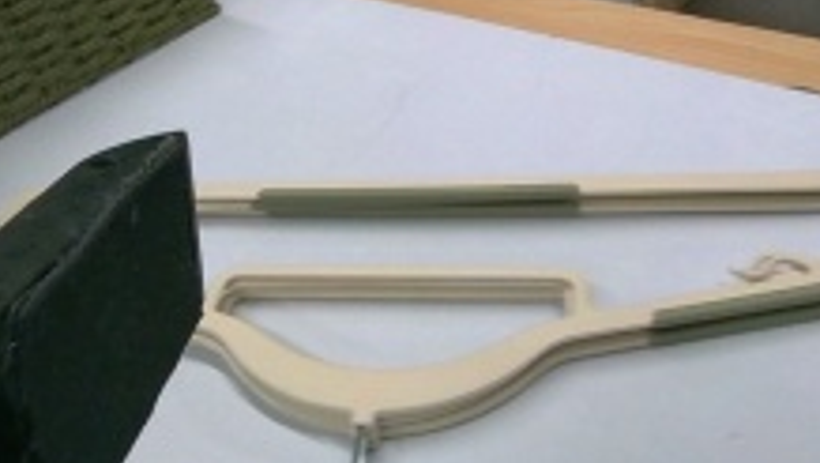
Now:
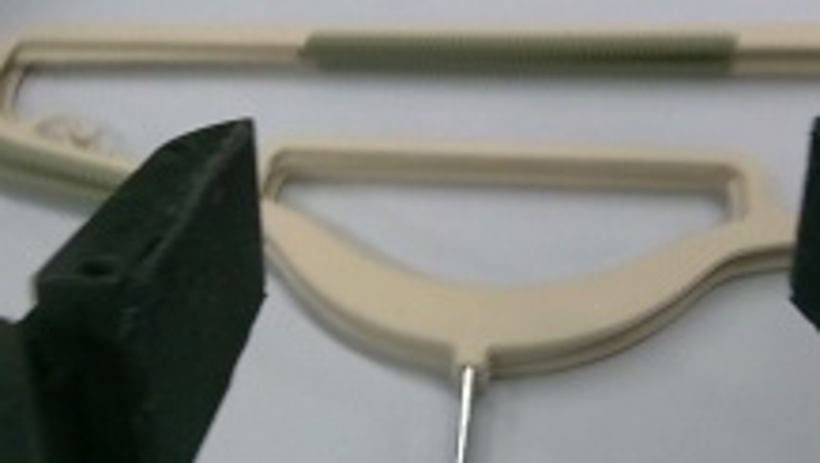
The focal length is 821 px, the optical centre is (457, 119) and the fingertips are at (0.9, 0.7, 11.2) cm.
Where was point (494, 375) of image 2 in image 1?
[382, 436]
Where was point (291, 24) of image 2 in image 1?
[247, 183]
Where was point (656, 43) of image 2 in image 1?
[520, 191]
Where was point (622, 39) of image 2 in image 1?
[495, 189]
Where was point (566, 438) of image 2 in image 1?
out of view
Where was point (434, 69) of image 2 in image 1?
[356, 215]
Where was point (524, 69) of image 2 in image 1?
[423, 213]
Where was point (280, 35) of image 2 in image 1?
[238, 191]
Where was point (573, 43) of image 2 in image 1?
[459, 193]
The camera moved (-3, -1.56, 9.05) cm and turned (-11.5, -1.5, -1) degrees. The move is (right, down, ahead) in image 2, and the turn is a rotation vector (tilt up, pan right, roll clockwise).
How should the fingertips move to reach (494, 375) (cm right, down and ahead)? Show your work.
In image 1: (382, 436)
Lens distortion: small
With the camera's turn undone = (382, 436) rotated by (11.5, 1.5, 1) degrees = (403, 257)
Shift in y = 257 − 375 = -118 px
Pixels from centre = 257 − 119 = 138 px
Depth = (focal length × move down − pixels from centre × move ahead) ÷ shift = (821 × (-1.56) − 138 × 9.05) ÷ (-118) = (-1280.76 − 1248.9) ÷ (-118) = -2529.66 ÷ (-118) = 21.4 cm
Right of the camera = (x − centre x) × depth ÷ focal length = (494 − 457) × 21.4 ÷ 821 = 1.0 cm
Down from the camera = (y − centre y) × depth ÷ focal length = (375 − 119) × 21.4 ÷ 821 = 6.7 cm
From the fingertips = (right, down, depth) − fingertips = (1.0, 6.7, 21.4) − (0.9, 0.7, 11.2) = (0.1, 6.0, 10.2) cm
Is that point where the fingertips would close? no
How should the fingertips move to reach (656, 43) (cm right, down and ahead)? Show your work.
In image 1: (520, 191)
Lens distortion: small
With the camera's turn undone = (520, 191) rotated by (11.5, 1.5, 1) degrees = (542, 27)
Shift in x = 542 − 656 = -114 px
Pixels from centre = 542 − 457 = 85 px
Depth = (focal length × move right − pixels from centre × move ahead) ÷ shift = (821 × (-3) − 85 × 9.05) ÷ (-114) = (-2463 − 769.25) ÷ (-114) = -3232.25 ÷ (-114) = 28.4 cm
Right of the camera = (x − centre x) × depth ÷ focal length = (656 − 457) × 28.4 ÷ 821 = 6.9 cm
Down from the camera = (y − centre y) × depth ÷ focal length = (43 − 119) × 28.4 ÷ 821 = -2.6 cm
From the fingertips = (right, down, depth) − fingertips = (6.9, -2.6, 28.4) − (0.9, 0.7, 11.2) = (6.0, -3.3, 17.2) cm
Is that point where the fingertips would close? no
